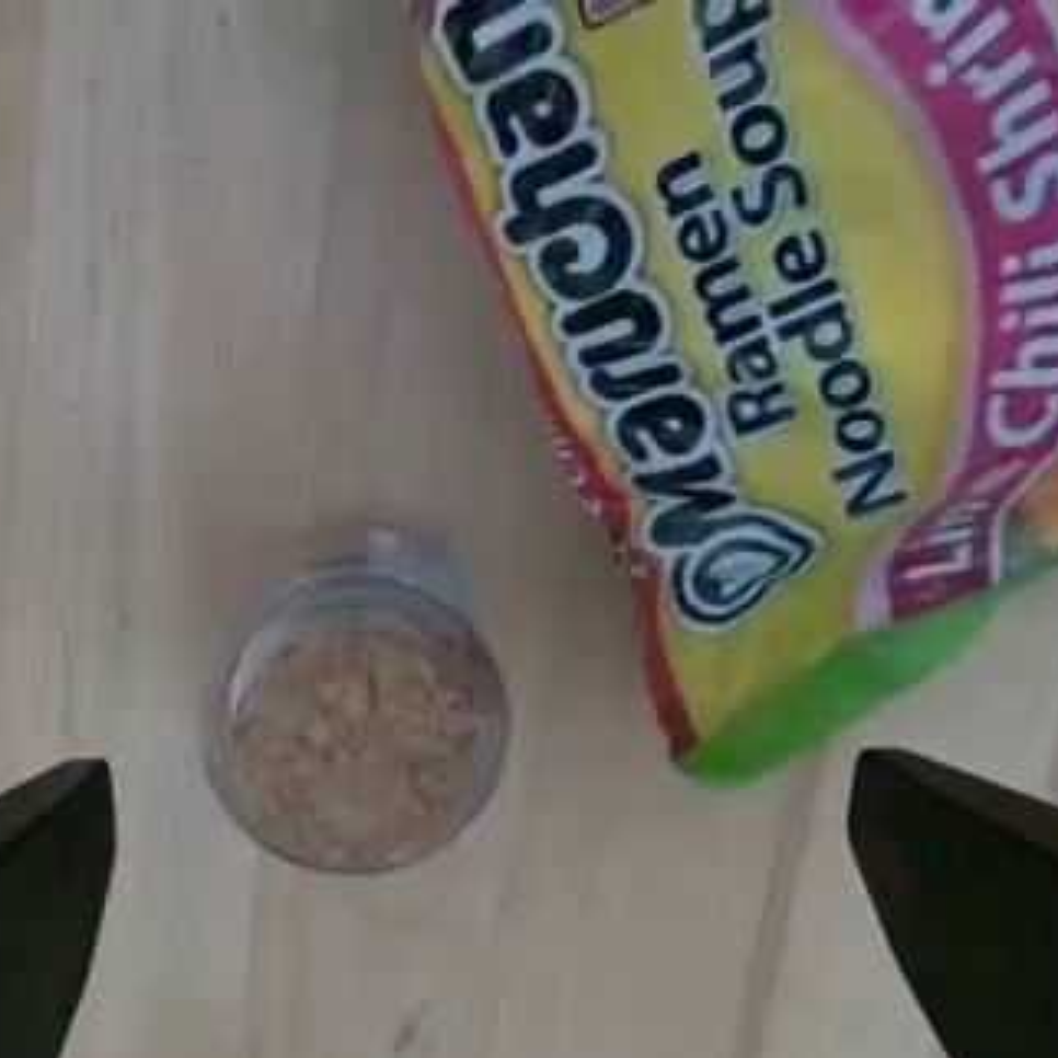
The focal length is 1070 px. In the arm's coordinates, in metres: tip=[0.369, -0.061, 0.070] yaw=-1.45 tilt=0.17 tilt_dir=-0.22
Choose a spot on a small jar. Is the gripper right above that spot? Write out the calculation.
Small jar: at (359, 698)
Where the gripper would land: (454, 734)
Error right in the picture ≈ -0.012 m
Error up in the picture ≈ 0.004 m
Picture right, in the arm's axes = (cos(yaw), sin(yaw)) = (cos(-1.45), sin(-1.45)) = (0.121, -0.993)
Picture up, in the arm's axes = (-sin(yaw), cos(yaw)) = (0.993, 0.121)
Move = error right × picture right + error up × picture up = -0.012 × (0.121, -0.993) + 0.004 × (0.993, 0.121) = (0.003, 0.012) m
New position = tip + move = (0.369, -0.061) + (0.003, 0.012) = (0.372, -0.049) m
Distance to move = √(0.003² + 0.012²) = 0.012 m
Lined up (within 0.02 m)? 0.012 < 0.02, so yes
